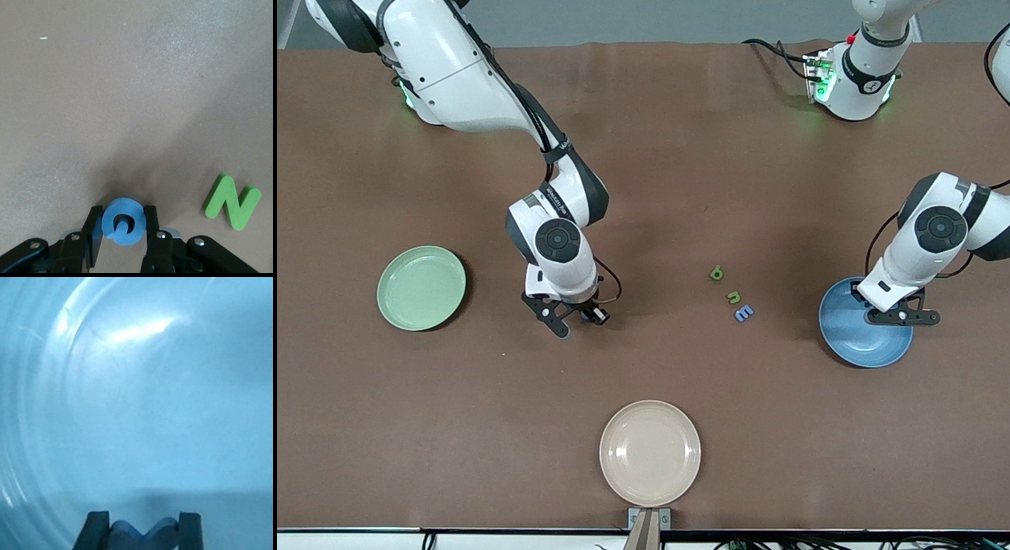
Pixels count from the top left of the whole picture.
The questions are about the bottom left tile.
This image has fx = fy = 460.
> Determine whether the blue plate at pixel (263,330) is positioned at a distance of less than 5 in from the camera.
No.
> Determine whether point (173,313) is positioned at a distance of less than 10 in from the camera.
Yes.
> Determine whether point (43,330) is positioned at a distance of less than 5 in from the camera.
No.
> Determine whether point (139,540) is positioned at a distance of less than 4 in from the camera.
No.
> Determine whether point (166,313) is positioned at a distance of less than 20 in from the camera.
Yes.
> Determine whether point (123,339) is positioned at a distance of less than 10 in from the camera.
Yes.
